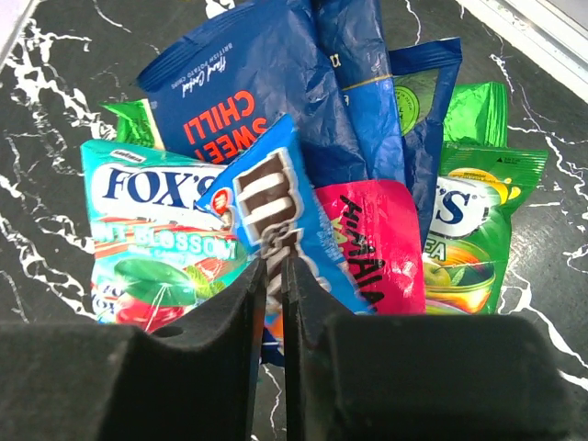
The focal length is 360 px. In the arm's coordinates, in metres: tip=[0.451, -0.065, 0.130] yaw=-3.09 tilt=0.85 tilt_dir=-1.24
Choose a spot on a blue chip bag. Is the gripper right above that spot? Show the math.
Blue chip bag: at (248, 83)
Spot straight below the gripper: (277, 263)
Offset right in the image ≈ -0.027 m
Offset up in the image ≈ 0.085 m
Image right, in the arm's axes = (cos(yaw), sin(yaw)) = (cos(-3.09), sin(-3.09)) = (-0.999, -0.052)
Image up, in the arm's axes = (-sin(yaw), cos(yaw)) = (0.052, -0.999)
Move = offset right × image right + offset up × image up = -0.027 × (-0.999, -0.052) + 0.085 × (0.052, -0.999) = (0.031, -0.084) m
Goal = tip + move = (0.451, -0.065) + (0.031, -0.084) = (0.482, -0.149) m
Distance to move = √(0.031² + (-0.084)²) = 0.090 m
Lined up (within 0.02 m)? 0.090 ≥ 0.02, so no
